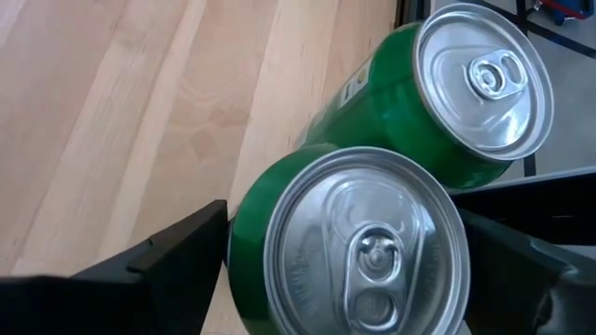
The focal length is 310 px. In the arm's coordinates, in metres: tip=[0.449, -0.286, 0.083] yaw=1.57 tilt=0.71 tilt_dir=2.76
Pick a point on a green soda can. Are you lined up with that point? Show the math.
Green soda can: at (348, 256)
Going straight down, the gripper lands at: (326, 219)
Offset right in the image ≈ -0.009 m (measured parallel to the ground, though from here the point appears right of the landing spot)
Offset up in the image ≈ -0.012 m
Image right, in the arm's axes = (cos(yaw), sin(yaw)) = (cos(1.57), sin(1.57)) = (0.001, 1.000)
Image up, in the arm's axes = (-sin(yaw), cos(yaw)) = (-1.000, 0.001)
Move = offset right × image right + offset up × image up = -0.009 × (0.001, 1.000) + (-0.012) × (-1.000, 0.001) = (0.012, -0.009) m
Target = tip + move = (0.449, -0.286) + (0.012, -0.009) = (0.461, -0.295) m
Length of the move = √(0.012² + (-0.009)²) = 0.015 m
Lined up (within 0.02 m)? 0.015 < 0.02, so yes
